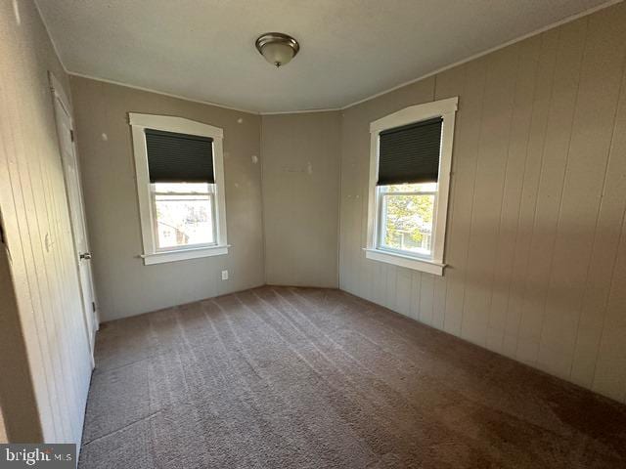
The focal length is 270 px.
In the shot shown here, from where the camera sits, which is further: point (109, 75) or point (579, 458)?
point (109, 75)

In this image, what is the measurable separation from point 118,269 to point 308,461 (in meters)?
2.67

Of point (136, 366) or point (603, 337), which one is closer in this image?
point (603, 337)

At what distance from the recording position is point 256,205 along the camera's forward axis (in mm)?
3773

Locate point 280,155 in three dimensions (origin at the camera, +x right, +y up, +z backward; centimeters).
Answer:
(-46, 110, -371)

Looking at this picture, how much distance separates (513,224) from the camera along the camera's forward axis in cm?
212

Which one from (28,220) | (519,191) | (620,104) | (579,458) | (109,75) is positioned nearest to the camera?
(28,220)

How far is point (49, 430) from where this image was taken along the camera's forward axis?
1.04m

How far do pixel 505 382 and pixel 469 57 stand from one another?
2600 mm

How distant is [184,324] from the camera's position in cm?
281

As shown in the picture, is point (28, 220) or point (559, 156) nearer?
point (28, 220)

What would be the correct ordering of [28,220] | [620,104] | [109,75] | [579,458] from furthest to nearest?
1. [109,75]
2. [620,104]
3. [579,458]
4. [28,220]

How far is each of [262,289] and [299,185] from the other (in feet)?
5.21

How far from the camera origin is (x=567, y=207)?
1.86 meters

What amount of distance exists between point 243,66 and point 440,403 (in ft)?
10.1

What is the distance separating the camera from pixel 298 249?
3.89 m

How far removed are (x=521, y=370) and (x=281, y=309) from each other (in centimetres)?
231

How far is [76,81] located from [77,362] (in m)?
2.50

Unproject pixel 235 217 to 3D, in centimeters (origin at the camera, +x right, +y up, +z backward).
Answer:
(-105, 23, -361)

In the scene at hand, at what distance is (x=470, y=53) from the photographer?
2.18 metres

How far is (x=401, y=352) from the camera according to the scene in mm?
2344

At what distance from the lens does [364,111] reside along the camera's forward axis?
3.24m

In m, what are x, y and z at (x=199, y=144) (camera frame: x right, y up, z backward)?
(-1.38, 1.09, -3.22)
